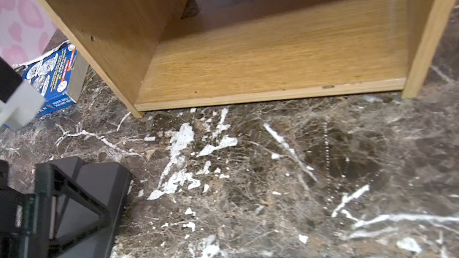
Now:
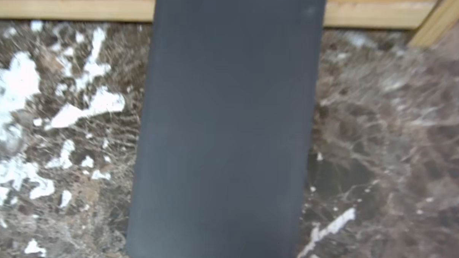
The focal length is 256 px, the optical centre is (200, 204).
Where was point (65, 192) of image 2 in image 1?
[205, 185]
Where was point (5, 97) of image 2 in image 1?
[176, 143]
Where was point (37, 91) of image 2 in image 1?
[193, 140]
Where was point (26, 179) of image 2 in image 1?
[186, 180]
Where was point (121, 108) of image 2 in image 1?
[235, 144]
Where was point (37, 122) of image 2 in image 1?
[192, 154]
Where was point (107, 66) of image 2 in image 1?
[228, 125]
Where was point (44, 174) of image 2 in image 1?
[195, 177]
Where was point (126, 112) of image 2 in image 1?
[238, 146]
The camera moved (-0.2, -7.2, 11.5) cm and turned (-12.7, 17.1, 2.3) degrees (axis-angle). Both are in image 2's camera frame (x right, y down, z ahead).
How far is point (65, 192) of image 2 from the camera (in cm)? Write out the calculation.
In image 1: (205, 185)
Lens distortion: small
Without the rotation = (205, 185) rotated by (12.7, -17.1, -2.3) degrees = (123, 125)
Parallax in y = 125 - 192 = -67 px
Pixels from centre = 125 - 204 = -79 px
Depth = (focal length * move down - pixels from centre * move ahead) / parallax = (256 * (-7.2) - (-79) * 11.5) / (-67) = (-1843.2 - (-908.5)) / (-67) = -934.7 / (-67) = 14.0 cm
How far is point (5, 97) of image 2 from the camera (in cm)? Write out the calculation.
In image 1: (176, 143)
Lens distortion: small, but non-square pixels can throw off triangulation
Depth by eye ≈ 15.9 cm
